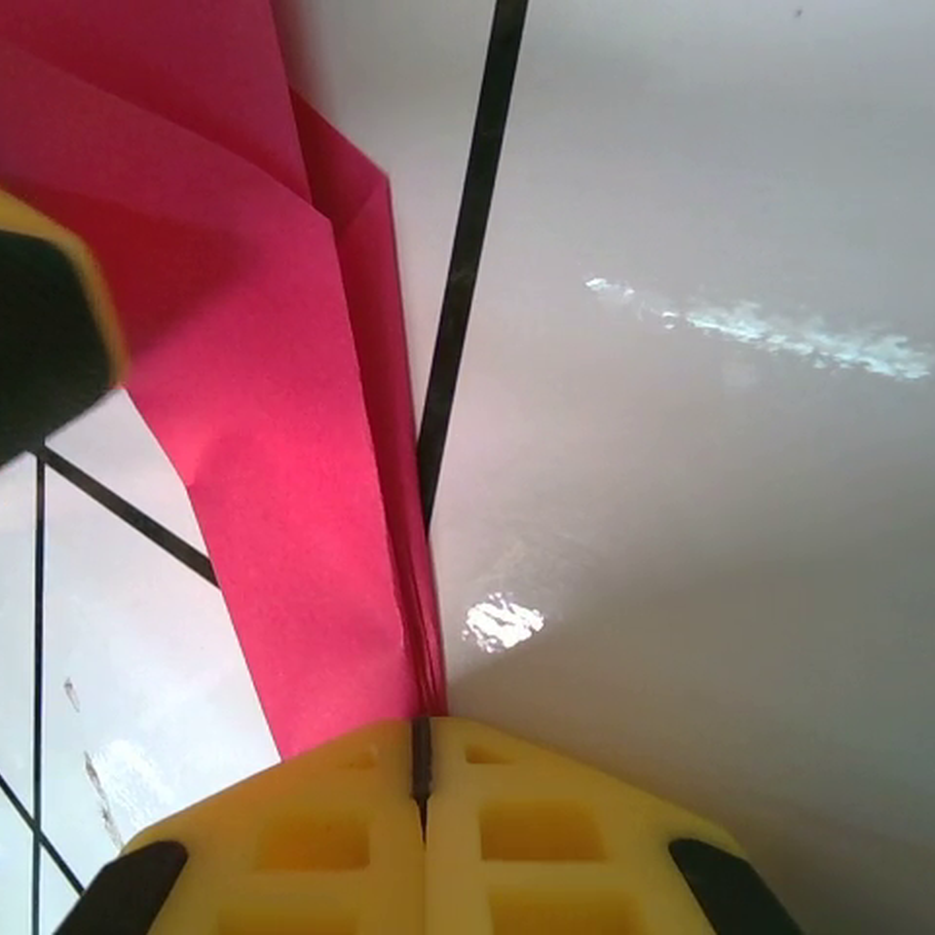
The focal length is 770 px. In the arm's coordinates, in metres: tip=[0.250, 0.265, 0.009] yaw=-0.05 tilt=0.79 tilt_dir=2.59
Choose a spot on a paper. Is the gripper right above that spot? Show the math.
Paper: at (147, 125)
Going straight down, the gripper lands at: (439, 751)
Error right in the image: about -0.033 m
Error up in the image: about 0.077 m
Image right, in the arm's axes = (cos(yaw), sin(yaw)) = (cos(-0.05), sin(-0.05)) = (0.999, -0.050)
Image up, in the arm's axes = (-sin(yaw), cos(yaw)) = (0.050, 0.999)
Move = error right * image right + error up * image up = -0.033 * (0.999, -0.050) + 0.077 * (0.050, 0.999) = (-0.029, 0.079) m
New position = tip + move = (0.250, 0.265) + (-0.029, 0.079) = (0.221, 0.344) m
Distance to move = sqrt((-0.029)^2 + 0.079^2) = 0.084 m
Lined up (within 0.02 m)? 0.084 >= 0.02, so no
